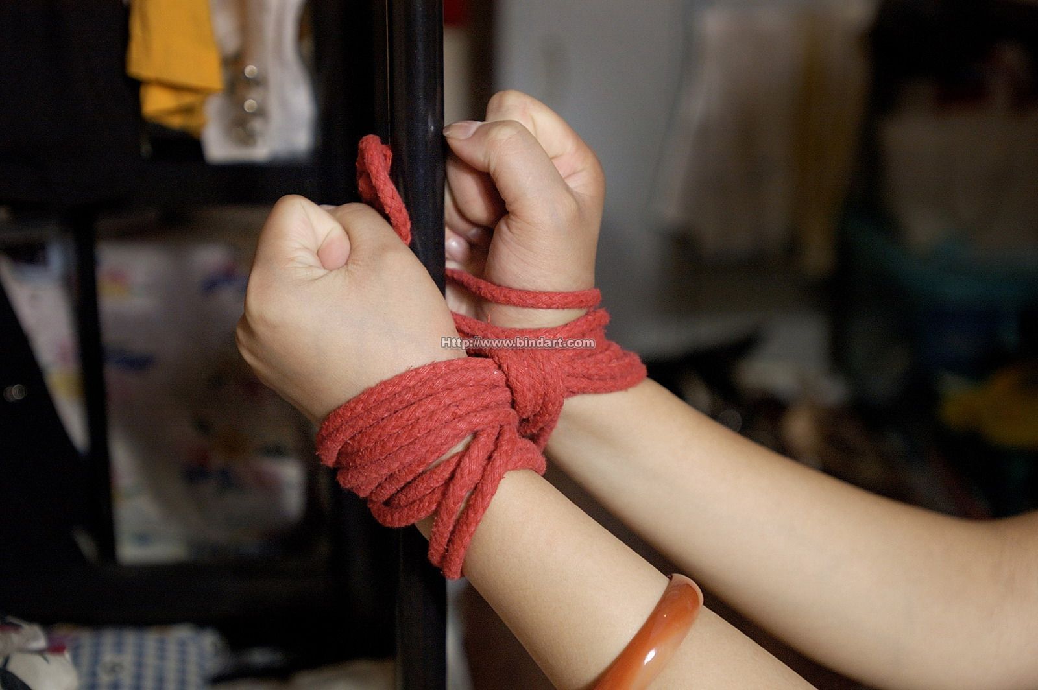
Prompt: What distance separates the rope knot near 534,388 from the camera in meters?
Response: 0.420 metres.

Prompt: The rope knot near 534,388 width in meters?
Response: 0.025 metres.

